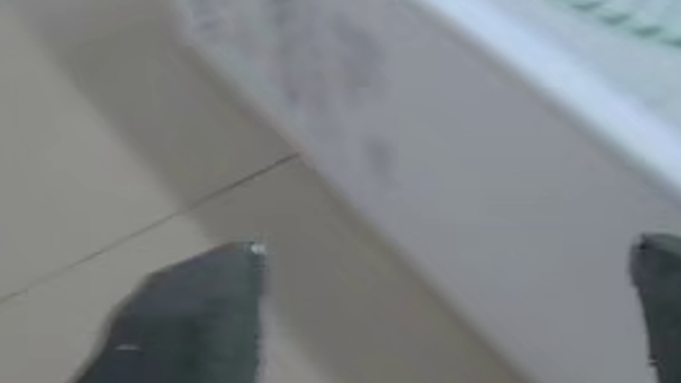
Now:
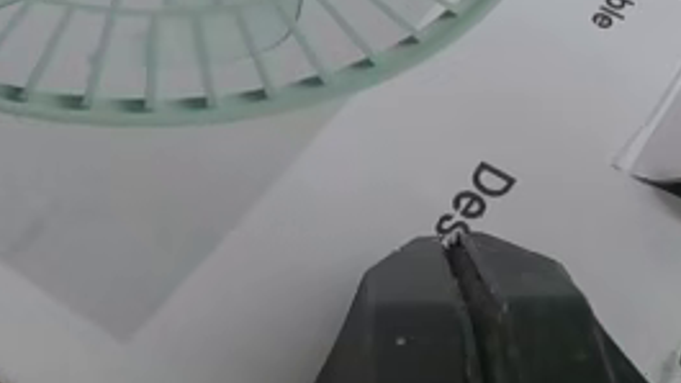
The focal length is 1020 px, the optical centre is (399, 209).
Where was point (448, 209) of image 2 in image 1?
out of view
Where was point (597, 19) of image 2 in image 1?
out of view
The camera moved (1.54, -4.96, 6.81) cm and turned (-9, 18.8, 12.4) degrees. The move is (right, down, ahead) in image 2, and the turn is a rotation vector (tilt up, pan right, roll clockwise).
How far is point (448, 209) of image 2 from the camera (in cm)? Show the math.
In image 1: out of view, so can't triangulate
Estimated depth: about 10.7 cm
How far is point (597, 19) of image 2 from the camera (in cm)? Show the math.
In image 1: out of view, so can't triangulate
Estimated depth: about 12.4 cm
